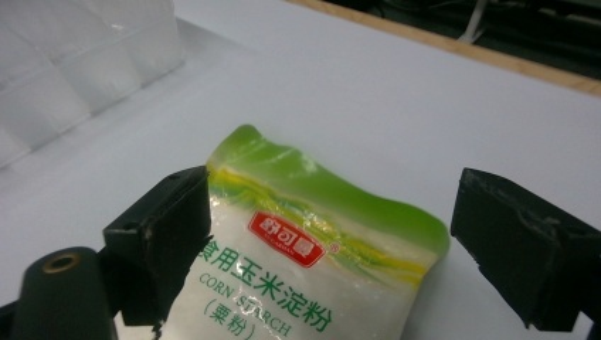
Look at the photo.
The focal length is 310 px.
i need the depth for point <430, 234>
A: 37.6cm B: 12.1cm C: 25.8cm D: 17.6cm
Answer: D: 17.6cm
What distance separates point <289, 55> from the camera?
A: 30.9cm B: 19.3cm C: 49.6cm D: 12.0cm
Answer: A: 30.9cm
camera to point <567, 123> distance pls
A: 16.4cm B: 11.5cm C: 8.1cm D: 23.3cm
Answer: D: 23.3cm
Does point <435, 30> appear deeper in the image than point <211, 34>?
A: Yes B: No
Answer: A: Yes
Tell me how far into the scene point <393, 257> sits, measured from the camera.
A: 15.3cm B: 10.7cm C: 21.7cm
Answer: A: 15.3cm
